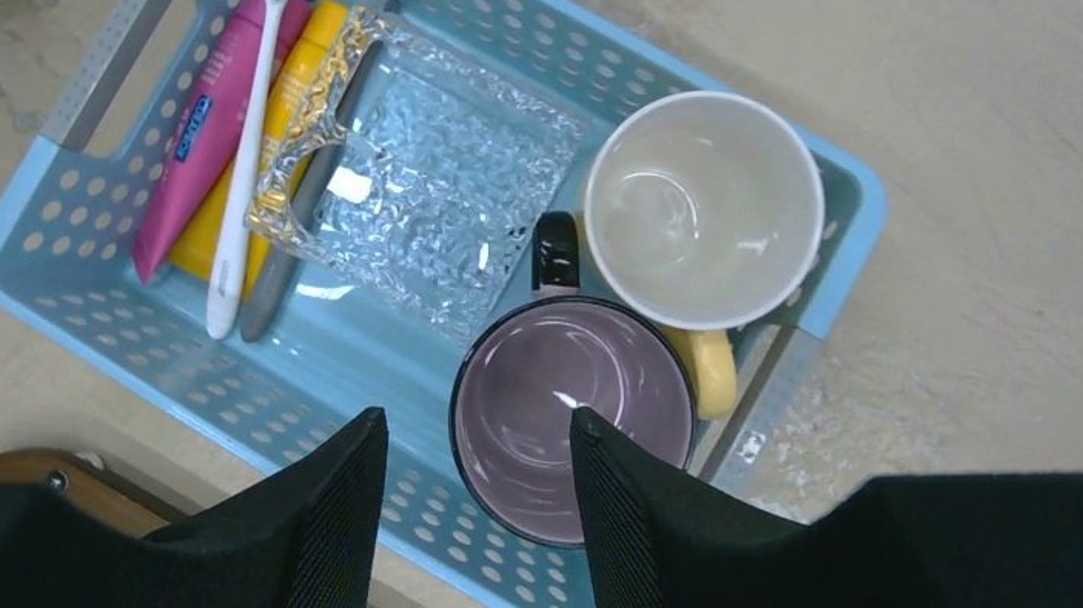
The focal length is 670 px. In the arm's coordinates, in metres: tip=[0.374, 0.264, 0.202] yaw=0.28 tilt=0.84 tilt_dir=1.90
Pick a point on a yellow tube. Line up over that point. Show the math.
Yellow tube: at (193, 250)
Spot straight below the gripper: (496, 374)
Error right in the image: about -0.149 m
Error up in the image: about 0.055 m
Image right, in the arm's axes = (cos(yaw), sin(yaw)) = (cos(0.28), sin(0.28)) = (0.961, 0.276)
Image up, in the arm's axes = (-sin(yaw), cos(yaw)) = (-0.276, 0.961)
Move = error right * image right + error up * image up = -0.149 * (0.961, 0.276) + 0.055 * (-0.276, 0.961) = (-0.158, 0.012) m
Target = tip + move = (0.374, 0.264) + (-0.158, 0.012) = (0.216, 0.276) m
Length of the move = sqrt((-0.158)^2 + 0.012^2) = 0.158 m
Already lined up (within 0.02 m)? 0.158 >= 0.02, so no
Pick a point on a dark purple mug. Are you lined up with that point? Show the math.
Dark purple mug: at (570, 353)
Spot straight below the gripper: (496, 374)
Error right in the image: about 0.028 m
Error up in the image: about 0.008 m
Image right, in the arm's axes = (cos(yaw), sin(yaw)) = (cos(0.28), sin(0.28)) = (0.961, 0.276)
Image up, in the arm's axes = (-sin(yaw), cos(yaw)) = (-0.276, 0.961)
Move = error right * image right + error up * image up = 0.028 * (0.961, 0.276) + 0.008 * (-0.276, 0.961) = (0.025, 0.015) m
Target = tip + move = (0.374, 0.264) + (0.025, 0.015) = (0.399, 0.279) m
Length of the move = sqrt(0.025^2 + 0.015^2) = 0.029 m
Lined up (within 0.02 m)? 0.029 >= 0.02, so no
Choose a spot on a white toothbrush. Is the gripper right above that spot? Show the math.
White toothbrush: at (234, 237)
Spot straight below the gripper: (496, 374)
Error right in the image: about -0.125 m
Error up in the image: about 0.060 m
Image right, in the arm's axes = (cos(yaw), sin(yaw)) = (cos(0.28), sin(0.28)) = (0.961, 0.276)
Image up, in the arm's axes = (-sin(yaw), cos(yaw)) = (-0.276, 0.961)
Move = error right * image right + error up * image up = -0.125 * (0.961, 0.276) + 0.060 * (-0.276, 0.961) = (-0.137, 0.023) m
Target = tip + move = (0.374, 0.264) + (-0.137, 0.023) = (0.237, 0.287) m
Length of the move = sqrt((-0.137)^2 + 0.023^2) = 0.139 m
Lined up (within 0.02 m)? 0.139 >= 0.02, so no
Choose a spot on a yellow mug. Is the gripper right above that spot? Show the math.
Yellow mug: at (701, 196)
Spot straight below the gripper: (496, 374)
Error right in the image: about 0.094 m
Error up in the image: about 0.076 m
Image right, in the arm's axes = (cos(yaw), sin(yaw)) = (cos(0.28), sin(0.28)) = (0.961, 0.276)
Image up, in the arm's axes = (-sin(yaw), cos(yaw)) = (-0.276, 0.961)
Move = error right * image right + error up * image up = 0.094 * (0.961, 0.276) + 0.076 * (-0.276, 0.961) = (0.069, 0.099) m
Target = tip + move = (0.374, 0.264) + (0.069, 0.099) = (0.443, 0.363) m
Length of the move = sqrt(0.069^2 + 0.099^2) = 0.121 m
Lined up (within 0.02 m)? 0.121 >= 0.02, so no
